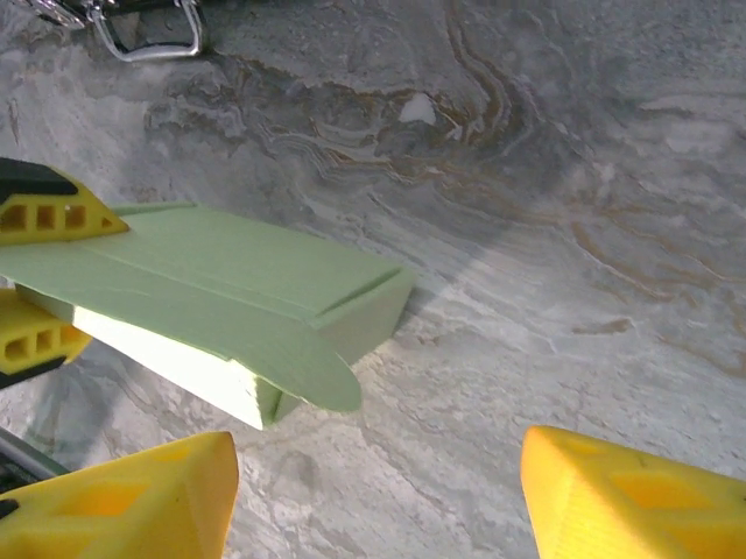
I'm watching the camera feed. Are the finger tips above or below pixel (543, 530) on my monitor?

Above.

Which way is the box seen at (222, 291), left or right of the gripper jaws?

Left.

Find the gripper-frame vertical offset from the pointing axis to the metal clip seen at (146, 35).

Up 95 millimetres.

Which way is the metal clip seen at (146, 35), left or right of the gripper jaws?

Left.

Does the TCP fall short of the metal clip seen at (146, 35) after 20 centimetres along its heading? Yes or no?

Yes.

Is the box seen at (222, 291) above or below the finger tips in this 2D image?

Above.

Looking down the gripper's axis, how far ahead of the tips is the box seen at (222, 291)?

~71 millimetres.

